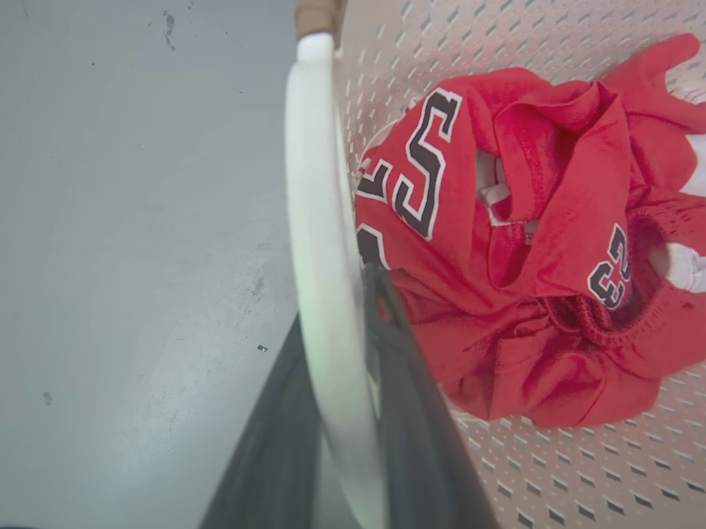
What's the depth to the white handle located at (321, 221)?
a) 7.5 centimetres
b) 11.2 centimetres
a) 7.5 centimetres
What distance separates pixel (47, 485) from the camera?
a) 38.1 centimetres
b) 23.7 centimetres
b) 23.7 centimetres
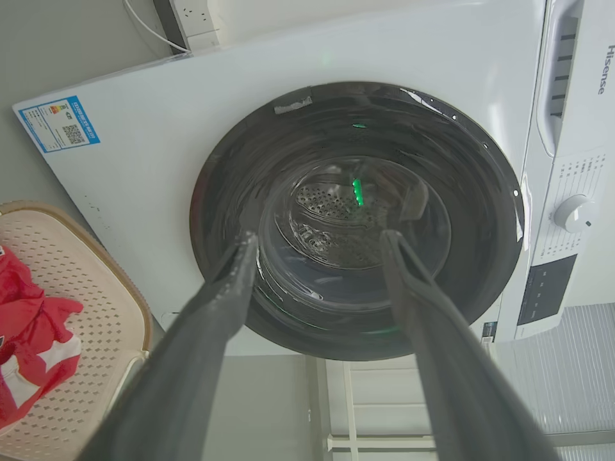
What's the depth to pixel (77, 196)?
a) 55.4 centimetres
b) 27.0 centimetres
a) 55.4 centimetres
What distance separates the basket located at (91, 289) from the camera?
a) 8.7 centimetres
b) 15.6 centimetres
c) 50.0 centimetres
d) 27.9 centimetres
c) 50.0 centimetres
